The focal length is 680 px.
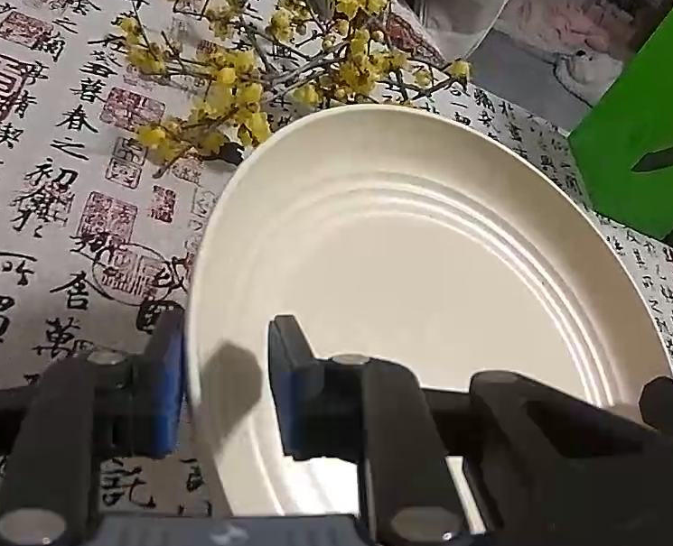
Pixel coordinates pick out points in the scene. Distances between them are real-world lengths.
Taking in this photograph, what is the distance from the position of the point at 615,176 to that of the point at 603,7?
11.393 feet

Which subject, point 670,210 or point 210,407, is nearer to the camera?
point 210,407

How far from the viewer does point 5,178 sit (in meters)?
0.303

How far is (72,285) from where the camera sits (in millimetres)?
291

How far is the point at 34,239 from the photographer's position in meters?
0.293

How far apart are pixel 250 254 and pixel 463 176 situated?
0.102m

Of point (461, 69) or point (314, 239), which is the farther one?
point (461, 69)

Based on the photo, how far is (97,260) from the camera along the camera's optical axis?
0.999 feet

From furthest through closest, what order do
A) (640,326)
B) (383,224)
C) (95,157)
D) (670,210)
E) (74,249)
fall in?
(670,210) > (95,157) > (74,249) > (640,326) > (383,224)

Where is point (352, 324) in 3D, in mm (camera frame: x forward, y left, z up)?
(201, -5, -15)

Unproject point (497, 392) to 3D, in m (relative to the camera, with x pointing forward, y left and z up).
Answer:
(0.099, -0.024, -0.018)

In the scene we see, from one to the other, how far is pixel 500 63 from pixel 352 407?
2.702m

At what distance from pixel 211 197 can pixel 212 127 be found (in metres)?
0.039

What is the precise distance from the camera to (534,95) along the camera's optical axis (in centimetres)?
254.6

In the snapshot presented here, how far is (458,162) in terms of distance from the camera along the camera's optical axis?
9.65 inches

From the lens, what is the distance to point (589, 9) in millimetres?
3408

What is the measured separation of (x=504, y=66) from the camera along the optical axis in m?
2.590

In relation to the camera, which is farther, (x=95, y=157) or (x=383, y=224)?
(x=95, y=157)

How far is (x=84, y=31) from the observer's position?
0.396 meters

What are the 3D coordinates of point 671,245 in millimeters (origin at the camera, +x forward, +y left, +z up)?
(602, -328, 15)

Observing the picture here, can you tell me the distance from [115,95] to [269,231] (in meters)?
0.236

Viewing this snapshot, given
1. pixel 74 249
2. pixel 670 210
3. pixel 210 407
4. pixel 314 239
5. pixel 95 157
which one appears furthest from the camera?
pixel 670 210

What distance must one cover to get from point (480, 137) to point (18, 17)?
308mm
